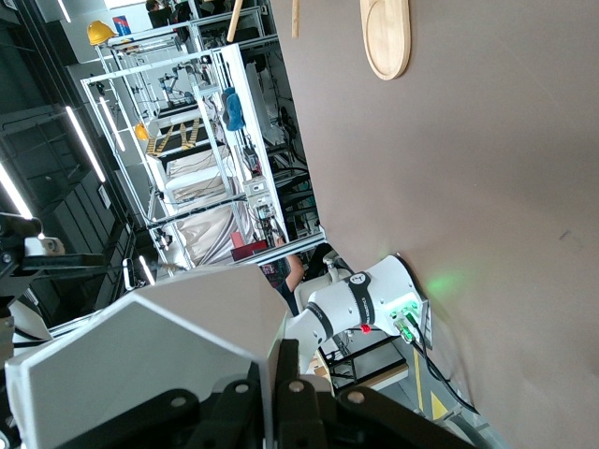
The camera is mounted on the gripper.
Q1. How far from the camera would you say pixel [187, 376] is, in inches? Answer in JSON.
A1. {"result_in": 7.0}

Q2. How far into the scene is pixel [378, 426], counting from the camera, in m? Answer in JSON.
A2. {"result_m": 0.096}

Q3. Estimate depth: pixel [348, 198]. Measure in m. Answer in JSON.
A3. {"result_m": 1.149}

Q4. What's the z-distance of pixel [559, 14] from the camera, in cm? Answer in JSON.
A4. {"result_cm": 35.5}

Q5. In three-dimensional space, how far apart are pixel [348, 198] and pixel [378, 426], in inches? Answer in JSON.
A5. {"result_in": 42.1}

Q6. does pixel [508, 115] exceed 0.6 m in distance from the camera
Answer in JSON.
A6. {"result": false}

